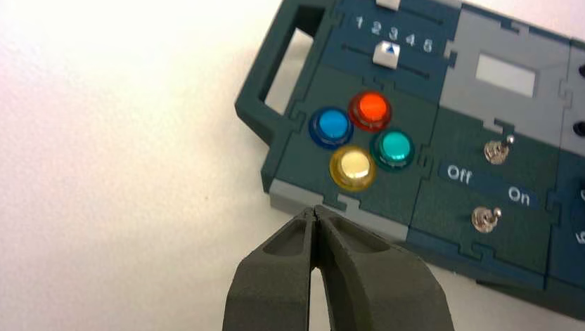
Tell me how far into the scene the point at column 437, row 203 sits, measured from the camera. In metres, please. 0.215 m
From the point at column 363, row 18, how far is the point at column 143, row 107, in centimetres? 22.4 cm
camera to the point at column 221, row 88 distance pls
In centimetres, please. 31.7 cm
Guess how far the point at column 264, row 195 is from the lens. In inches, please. 11.4 in
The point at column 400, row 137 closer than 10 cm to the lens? Nope
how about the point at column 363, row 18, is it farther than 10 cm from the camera Yep
